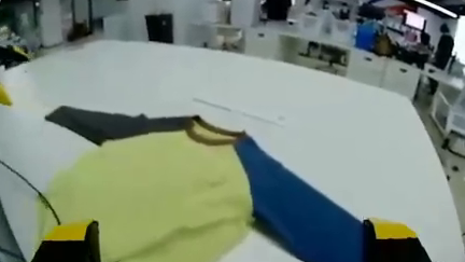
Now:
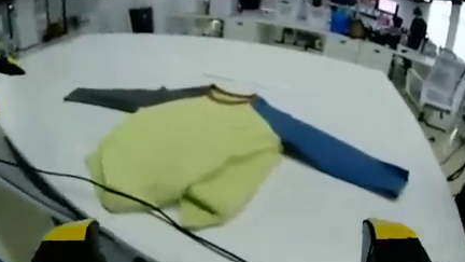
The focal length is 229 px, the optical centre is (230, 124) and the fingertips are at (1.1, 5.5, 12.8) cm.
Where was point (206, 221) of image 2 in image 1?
out of view
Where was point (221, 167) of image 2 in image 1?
[164, 240]
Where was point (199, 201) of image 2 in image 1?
out of view
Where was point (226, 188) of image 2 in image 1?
out of view
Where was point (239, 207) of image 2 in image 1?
out of view
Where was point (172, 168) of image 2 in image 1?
[109, 231]
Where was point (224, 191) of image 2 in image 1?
out of view
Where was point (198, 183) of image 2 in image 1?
[130, 259]
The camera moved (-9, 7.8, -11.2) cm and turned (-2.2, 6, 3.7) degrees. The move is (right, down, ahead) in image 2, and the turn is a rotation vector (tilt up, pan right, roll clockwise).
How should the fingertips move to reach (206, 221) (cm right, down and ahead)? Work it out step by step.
Match in image 1: out of view, so can't triangulate
Depth: about 28.7 cm
Right of the camera: about -3.2 cm
Down from the camera: about 13.0 cm
Offset = (right, down, depth) - fingertips = (-3.2, 13.0, 28.7) - (1.1, 5.5, 12.8) = (-4.3, 7.5, 15.9) cm
Would the fingertips close on that exact spot? no
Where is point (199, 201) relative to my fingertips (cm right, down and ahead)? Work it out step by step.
Match in image 1: out of view, so can't triangulate
Depth: about 30.7 cm
Right of the camera: about -4.3 cm
Down from the camera: about 10.8 cm
Offset = (right, down, depth) - fingertips = (-4.3, 10.8, 30.7) - (1.1, 5.5, 12.8) = (-5.4, 5.3, 17.9) cm
Would the fingertips close on that exact spot? no
